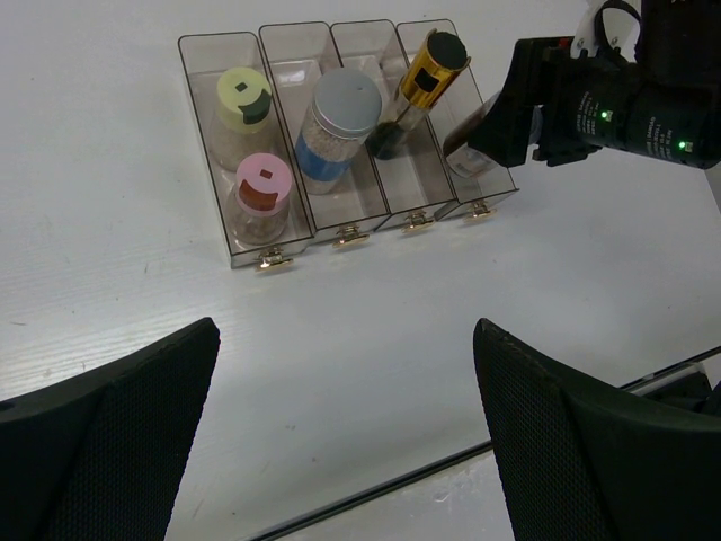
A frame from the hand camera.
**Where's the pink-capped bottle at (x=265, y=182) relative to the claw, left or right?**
left

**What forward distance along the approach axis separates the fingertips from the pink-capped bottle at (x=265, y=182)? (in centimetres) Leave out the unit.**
21.4

